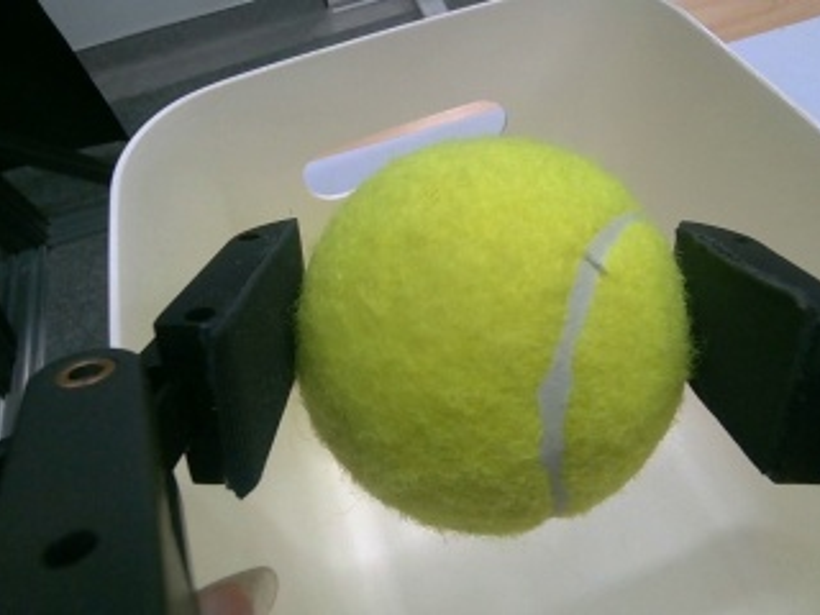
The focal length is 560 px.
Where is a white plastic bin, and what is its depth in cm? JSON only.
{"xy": [739, 116], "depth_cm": 16.5}
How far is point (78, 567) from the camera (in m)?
0.048
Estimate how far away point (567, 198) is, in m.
0.088
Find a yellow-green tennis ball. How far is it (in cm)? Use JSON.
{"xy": [490, 342], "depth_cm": 8.2}
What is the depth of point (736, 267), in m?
0.090
